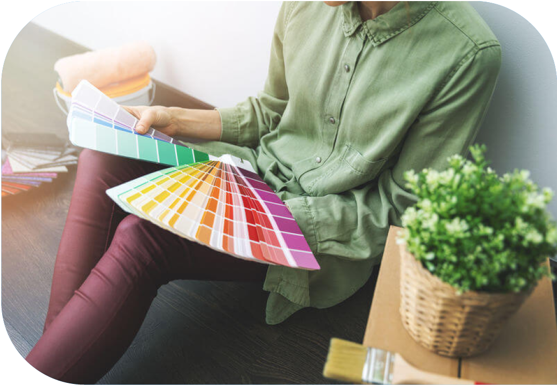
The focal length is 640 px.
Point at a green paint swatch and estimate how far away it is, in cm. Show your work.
Location: (131, 145)
Endpoints: (70, 130), (208, 159)
Apparent span = √((208 − 70)² + (159 − 130)²) = 141 px
True span ≈ 19.8 cm
Depth = focal length × true span / apparent span = 640 × 19.8 / 141 = 89.9 cm
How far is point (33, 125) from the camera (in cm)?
174.0
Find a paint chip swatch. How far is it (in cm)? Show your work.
Location: (192, 187)
Endpoints: (69, 112), (317, 268)
Apparent span = √((317 − 69)² + (268 − 112)²) = 293 px
True span ≈ 39.5 cm
Depth = focal length × true span / apparent span = 640 × 39.5 / 293 = 86.3 cm
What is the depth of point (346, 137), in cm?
97.6
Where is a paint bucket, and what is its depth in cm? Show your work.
Location: (116, 92)
Endpoints: (54, 98), (154, 89)
Apparent span = √((154 − 54)² + (98 − 89)²) = 100 px
True span ≈ 24.3 cm
Depth = focal length × true span / apparent span = 640 × 24.3 / 100 = 155.5 cm
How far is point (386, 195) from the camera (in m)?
0.967
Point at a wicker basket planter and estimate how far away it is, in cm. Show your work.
Location: (450, 311)
Endpoints: (401, 292), (499, 330)
Apparent span = √((499 − 401)² + (330 − 292)²) = 105 px
True span ≈ 11.0 cm
Depth = focal length × true span / apparent span = 640 × 11.0 / 105 = 67.0 cm
